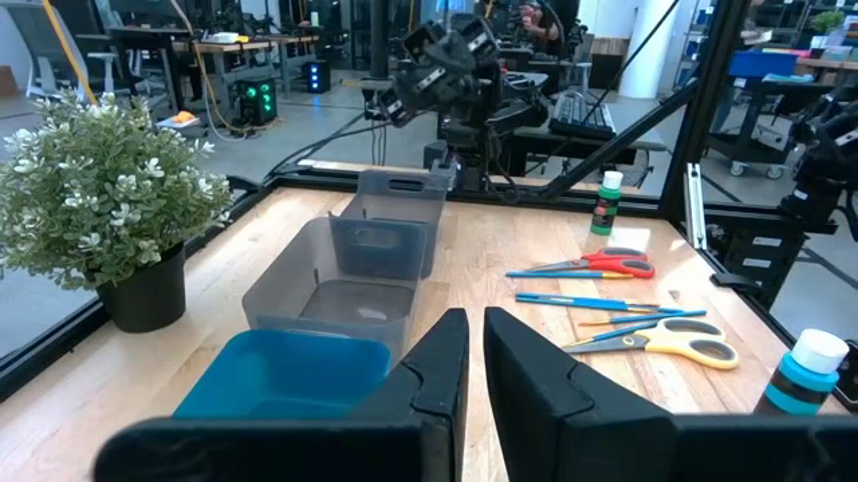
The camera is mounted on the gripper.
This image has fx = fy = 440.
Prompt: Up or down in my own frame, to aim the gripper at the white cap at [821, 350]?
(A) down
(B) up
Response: (A) down

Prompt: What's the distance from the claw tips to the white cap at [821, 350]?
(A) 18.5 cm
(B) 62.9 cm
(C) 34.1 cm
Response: (C) 34.1 cm

